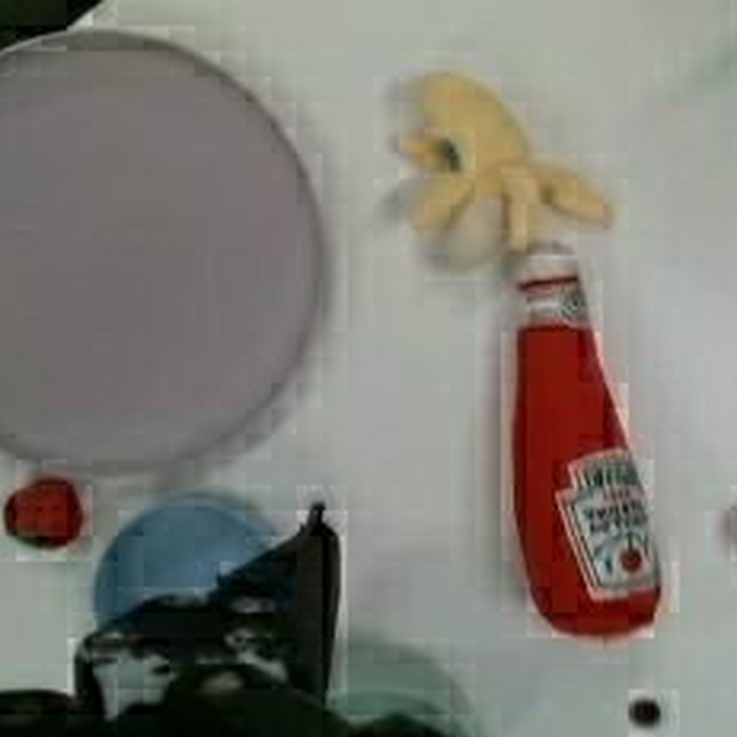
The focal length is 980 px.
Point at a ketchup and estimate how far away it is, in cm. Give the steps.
Pixel: (591, 566)
Edges: (530, 257), (606, 636)
Span in the image = sqrt((606 - 530)^2 + (636 - 257)^2) = 387 px
Physical span ≈ 20.9 cm
Distance from the camera = focal length * physical span / span in the image = 980 * 20.9 / 387 = 52.9 cm
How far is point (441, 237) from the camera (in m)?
0.56
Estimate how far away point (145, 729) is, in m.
0.10
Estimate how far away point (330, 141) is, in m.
0.56
